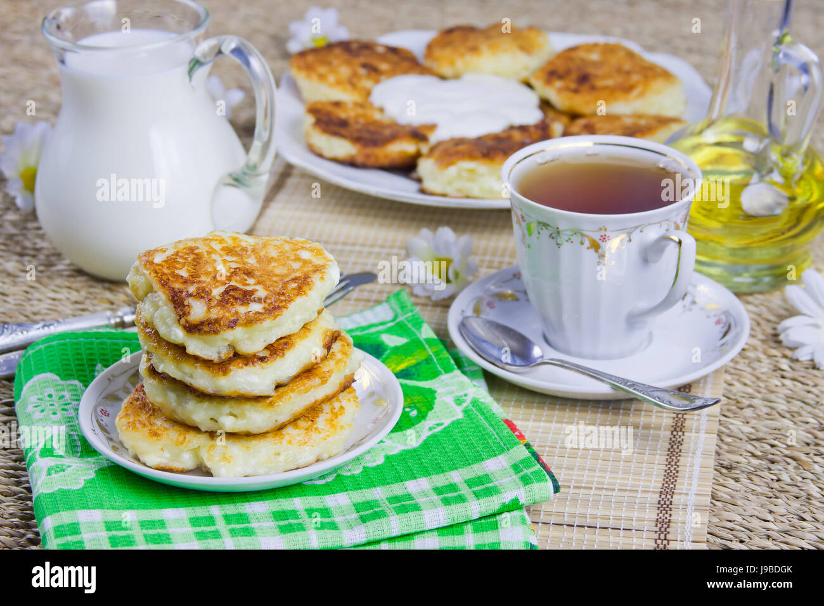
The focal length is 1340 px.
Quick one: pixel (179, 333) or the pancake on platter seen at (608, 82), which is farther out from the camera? The pancake on platter seen at (608, 82)
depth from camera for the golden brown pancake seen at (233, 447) 21.0 inches
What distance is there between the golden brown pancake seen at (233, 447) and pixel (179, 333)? 2.0 inches
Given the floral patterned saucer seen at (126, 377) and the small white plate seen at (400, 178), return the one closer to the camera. The floral patterned saucer
